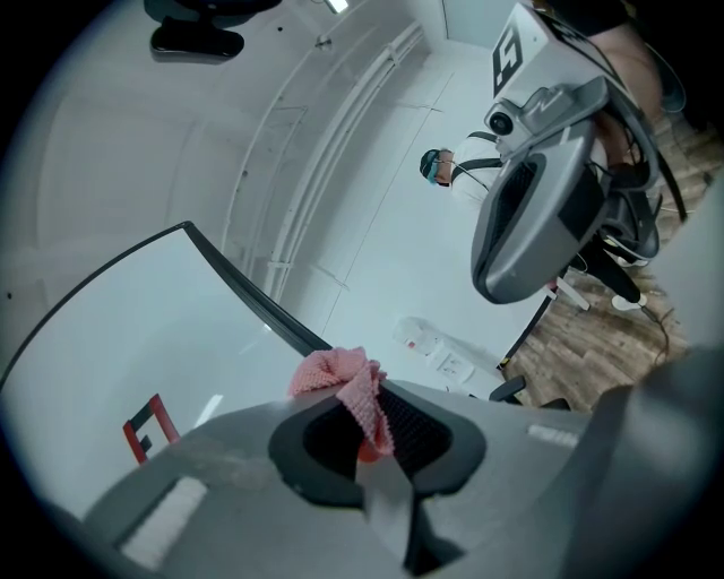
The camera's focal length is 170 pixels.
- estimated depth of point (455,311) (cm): 192
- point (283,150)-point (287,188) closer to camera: point (283,150)
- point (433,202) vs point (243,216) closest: point (433,202)
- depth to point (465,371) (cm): 166
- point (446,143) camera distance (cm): 156
